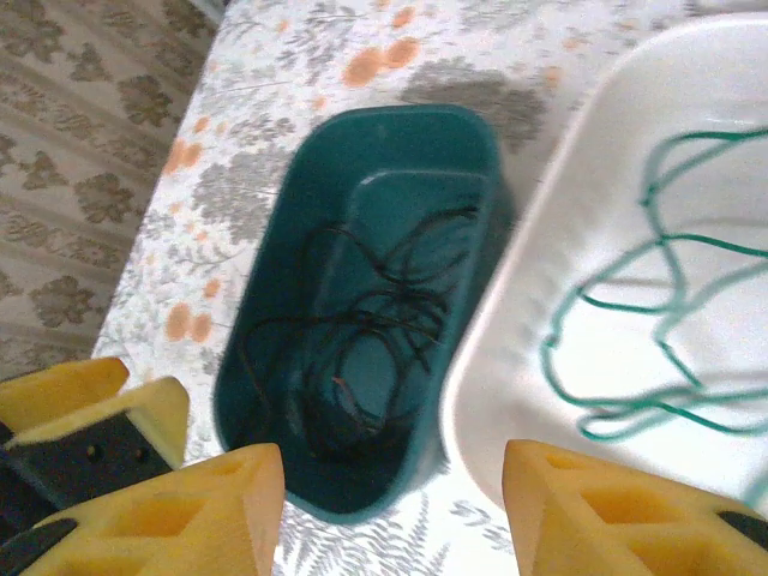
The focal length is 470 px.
<question>How far forward of the tool tip is the white tray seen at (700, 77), along the tool axis? Answer in cm. A rough figure will do.</question>
<answer>Around 18cm to go.</answer>
<question>distance left right from fingers to the white tray? Answer in cm. A rough figure will do.</question>
<answer>15cm right, more or less.</answer>
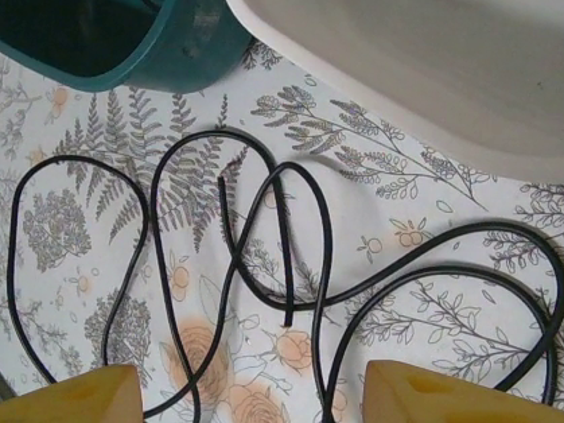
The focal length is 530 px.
<question>How far forward of the tool tip is the white oval plastic dish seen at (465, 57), along the tool axis? Answer in cm. A rough figure will do.</question>
<answer>Around 12cm to go.</answer>
<question>distance left right from fingers to the white oval plastic dish? Answer in cm. A rough figure will do.</question>
<answer>8cm right, more or less.</answer>
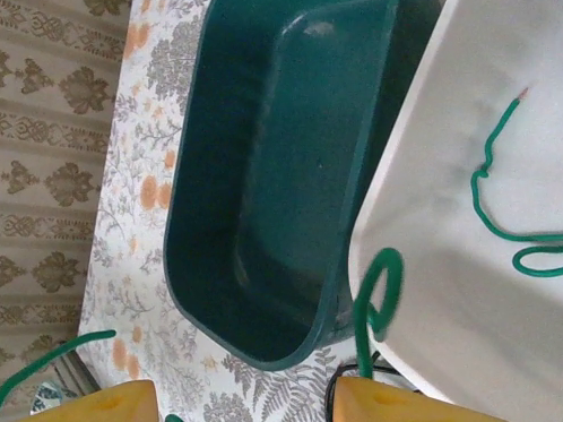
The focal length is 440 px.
<question>How far forward of the tool tip is the white tray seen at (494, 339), along the tool axis? Answer in cm. A rough figure will do.</question>
<answer>Around 10cm to go.</answer>
<question>distance left right from fingers to the white tray? Answer in cm. A rough figure will do.</question>
<answer>12cm right, more or less.</answer>
